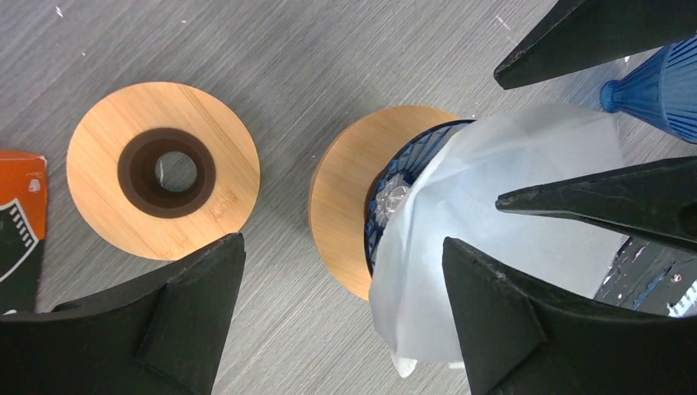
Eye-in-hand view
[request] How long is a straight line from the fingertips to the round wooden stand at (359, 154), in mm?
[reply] ~64mm.
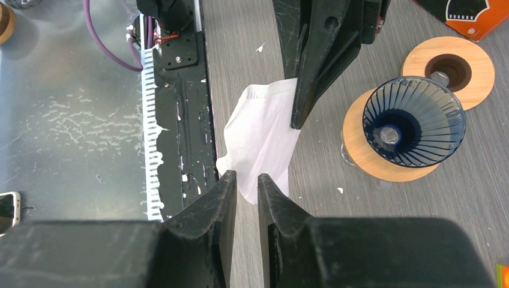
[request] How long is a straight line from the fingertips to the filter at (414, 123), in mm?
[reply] ~258mm.
